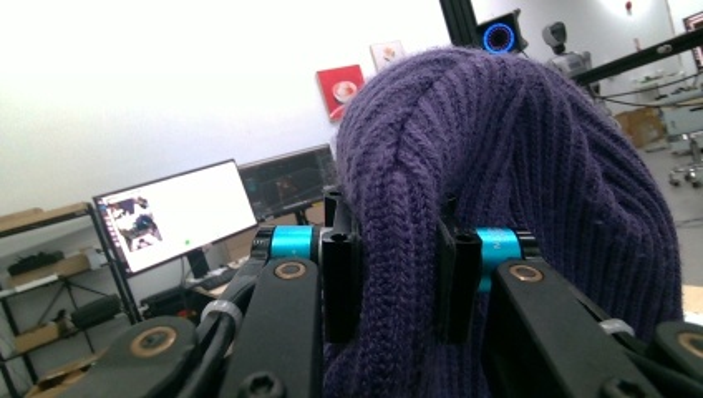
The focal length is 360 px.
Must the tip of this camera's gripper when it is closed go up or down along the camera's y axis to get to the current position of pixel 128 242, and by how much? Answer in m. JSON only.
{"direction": "down", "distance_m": 0.179}

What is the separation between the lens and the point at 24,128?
251.5 cm

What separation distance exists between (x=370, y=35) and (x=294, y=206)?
2502mm

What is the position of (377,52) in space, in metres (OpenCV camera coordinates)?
(0.263, -1.530, 3.753)

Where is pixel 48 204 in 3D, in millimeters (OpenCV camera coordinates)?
(-2158, 44, 2541)

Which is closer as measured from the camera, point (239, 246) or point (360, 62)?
point (239, 246)

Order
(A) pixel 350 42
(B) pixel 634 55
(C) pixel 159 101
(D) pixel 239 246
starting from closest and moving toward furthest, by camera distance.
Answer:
1. (B) pixel 634 55
2. (D) pixel 239 246
3. (C) pixel 159 101
4. (A) pixel 350 42

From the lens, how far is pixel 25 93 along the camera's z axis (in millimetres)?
2529

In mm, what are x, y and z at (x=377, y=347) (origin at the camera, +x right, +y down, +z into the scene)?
(5, 32, 78)

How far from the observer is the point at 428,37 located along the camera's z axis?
161.36 inches

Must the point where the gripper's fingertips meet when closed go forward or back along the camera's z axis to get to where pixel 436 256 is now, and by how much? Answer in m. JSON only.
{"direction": "back", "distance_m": 0.031}

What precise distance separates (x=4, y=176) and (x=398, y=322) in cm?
337.8

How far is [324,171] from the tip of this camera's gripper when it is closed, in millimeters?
1994

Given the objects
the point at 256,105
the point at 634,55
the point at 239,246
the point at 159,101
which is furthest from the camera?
the point at 256,105

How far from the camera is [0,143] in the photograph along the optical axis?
96.81 inches

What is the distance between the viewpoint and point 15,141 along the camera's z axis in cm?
249.0

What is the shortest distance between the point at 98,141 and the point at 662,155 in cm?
536.1

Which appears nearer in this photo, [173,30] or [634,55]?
[634,55]

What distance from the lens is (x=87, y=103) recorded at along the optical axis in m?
2.675

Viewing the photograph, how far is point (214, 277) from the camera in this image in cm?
159.4

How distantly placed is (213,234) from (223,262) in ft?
3.056

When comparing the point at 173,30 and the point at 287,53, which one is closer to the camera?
the point at 173,30

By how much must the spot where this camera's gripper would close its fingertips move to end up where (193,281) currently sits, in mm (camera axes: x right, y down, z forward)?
(-749, 376, 1557)

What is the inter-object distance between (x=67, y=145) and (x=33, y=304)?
1.158 meters

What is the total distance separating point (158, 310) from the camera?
2528mm

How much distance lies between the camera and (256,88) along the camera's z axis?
10.522 ft

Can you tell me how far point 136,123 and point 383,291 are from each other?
3262 mm
